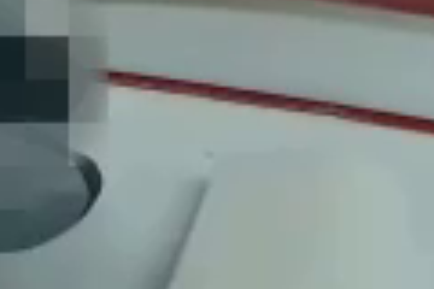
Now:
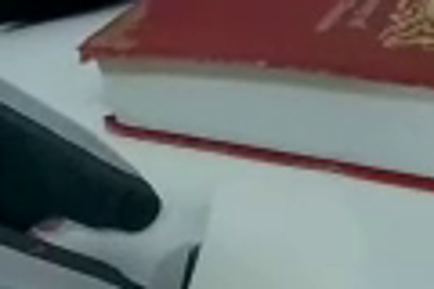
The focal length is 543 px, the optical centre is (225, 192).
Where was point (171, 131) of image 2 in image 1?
[146, 74]
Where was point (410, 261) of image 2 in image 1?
out of view
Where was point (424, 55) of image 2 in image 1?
out of view
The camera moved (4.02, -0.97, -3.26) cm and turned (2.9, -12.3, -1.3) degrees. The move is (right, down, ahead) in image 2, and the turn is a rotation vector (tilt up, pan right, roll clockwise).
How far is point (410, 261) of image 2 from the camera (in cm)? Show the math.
Match in image 1: out of view, so can't triangulate
Depth ≈ 18.8 cm
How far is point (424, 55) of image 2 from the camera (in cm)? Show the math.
Match in image 1: out of view, so can't triangulate
Depth ≈ 19.9 cm
